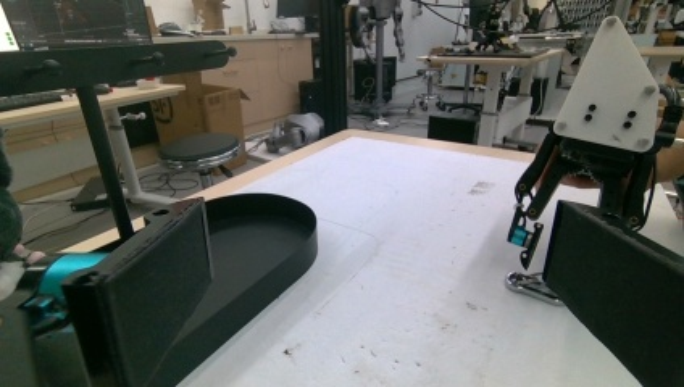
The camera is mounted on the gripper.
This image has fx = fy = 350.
farthest of pixel (333, 324) and pixel (307, 213):
Pixel (307, 213).
viewer distance to pixel (415, 21):
4.5 m.
farther from camera (pixel (341, 91) vs pixel (492, 137)):
Pixel (492, 137).
pixel (307, 213) to pixel (92, 26) dist:
1.7 m.
farther from camera (pixel (92, 26) vs pixel (667, 29)):
Pixel (667, 29).
Distance (pixel (492, 137), pixel (667, 29)):
1.8 m.
pixel (341, 91) ↔ pixel (415, 21) distance:
3.6 m.
